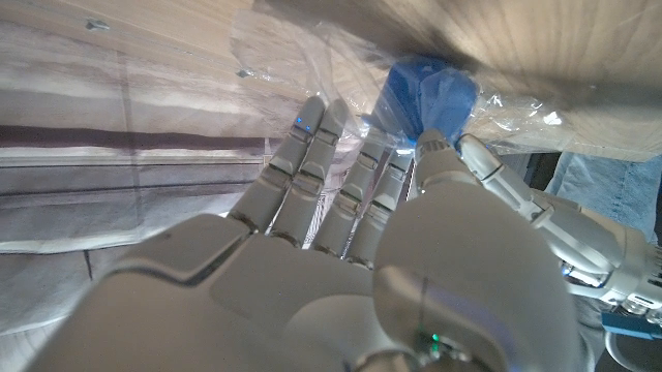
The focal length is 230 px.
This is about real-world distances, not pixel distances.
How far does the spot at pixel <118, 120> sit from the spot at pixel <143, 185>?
Roughly 13.6 cm
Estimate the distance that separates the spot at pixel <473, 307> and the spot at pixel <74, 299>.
Roughly 78.3 cm
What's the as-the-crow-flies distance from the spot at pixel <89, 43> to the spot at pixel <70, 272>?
Roughly 43.8 cm
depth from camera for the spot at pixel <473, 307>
Roughly 4.8 cm
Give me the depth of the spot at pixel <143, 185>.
Roughly 53.8 cm
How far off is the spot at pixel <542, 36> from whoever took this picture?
Roughly 10.2 cm
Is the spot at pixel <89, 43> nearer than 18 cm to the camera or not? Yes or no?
No
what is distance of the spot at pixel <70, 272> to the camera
Roughly 49.6 cm
